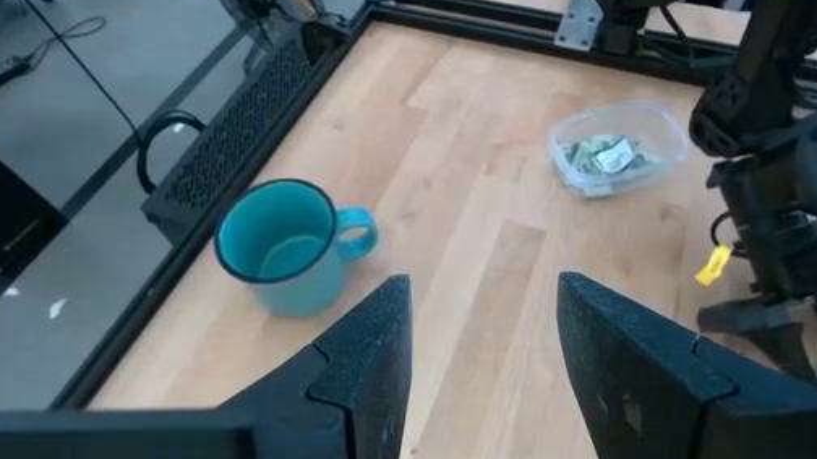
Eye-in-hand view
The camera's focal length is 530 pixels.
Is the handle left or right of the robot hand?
Left
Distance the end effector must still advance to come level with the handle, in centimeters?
37.0 cm
